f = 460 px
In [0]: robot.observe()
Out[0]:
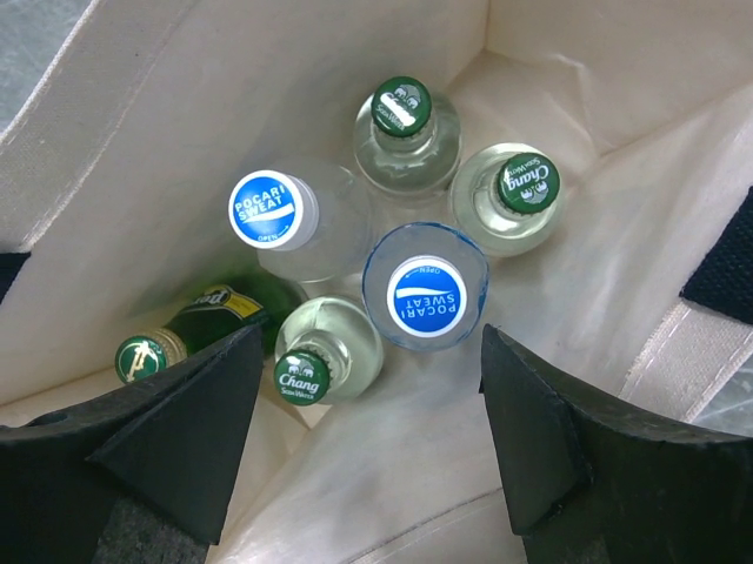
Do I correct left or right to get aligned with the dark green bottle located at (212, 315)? left
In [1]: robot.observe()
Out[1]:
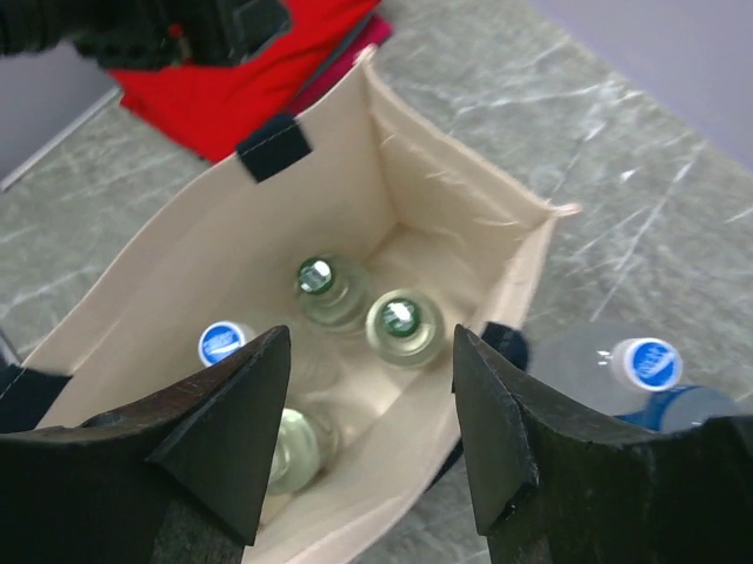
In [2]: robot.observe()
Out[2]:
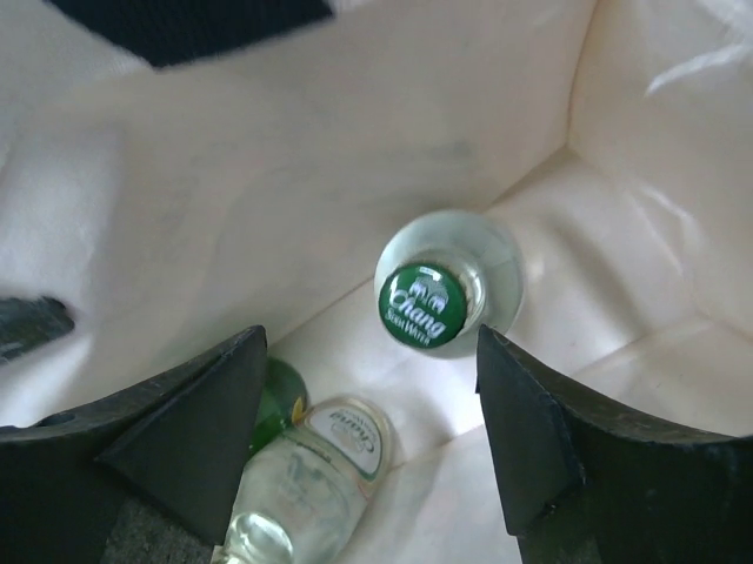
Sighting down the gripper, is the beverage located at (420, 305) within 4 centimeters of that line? yes
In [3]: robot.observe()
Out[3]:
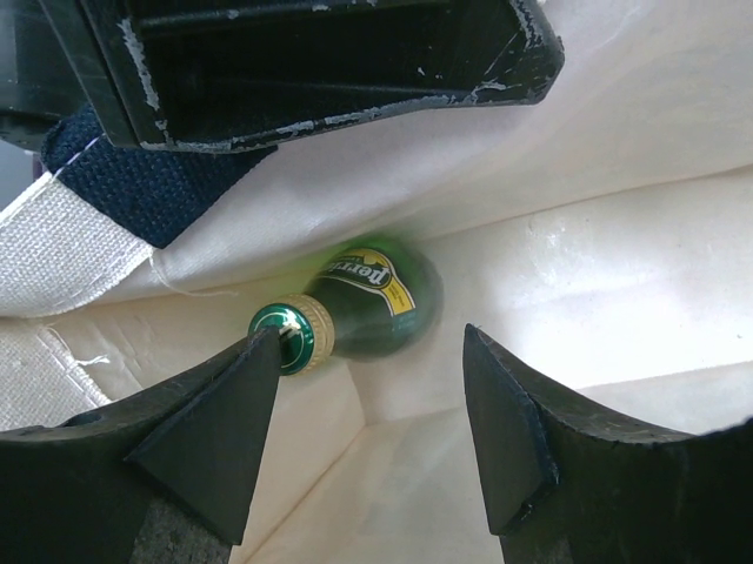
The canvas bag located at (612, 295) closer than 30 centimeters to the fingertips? yes
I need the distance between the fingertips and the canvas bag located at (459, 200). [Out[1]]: 14.5 centimeters
